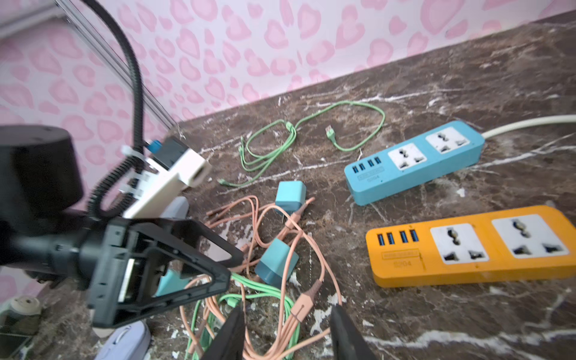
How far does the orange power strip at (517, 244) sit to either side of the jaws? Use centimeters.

right: 19.6 centimeters

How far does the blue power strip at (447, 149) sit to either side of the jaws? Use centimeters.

right: 19.6 centimeters

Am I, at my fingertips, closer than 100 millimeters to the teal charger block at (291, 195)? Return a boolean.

false

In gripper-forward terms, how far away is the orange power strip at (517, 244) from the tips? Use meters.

around 0.069 meters

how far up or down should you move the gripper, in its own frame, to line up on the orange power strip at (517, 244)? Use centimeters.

down: 3.4 centimeters

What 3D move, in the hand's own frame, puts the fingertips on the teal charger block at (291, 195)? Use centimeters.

right: 0.6 centimeters; down: 6.5 centimeters; forward: 19.6 centimeters

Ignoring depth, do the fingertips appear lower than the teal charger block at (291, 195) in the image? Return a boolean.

true

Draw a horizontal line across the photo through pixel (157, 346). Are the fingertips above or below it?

above

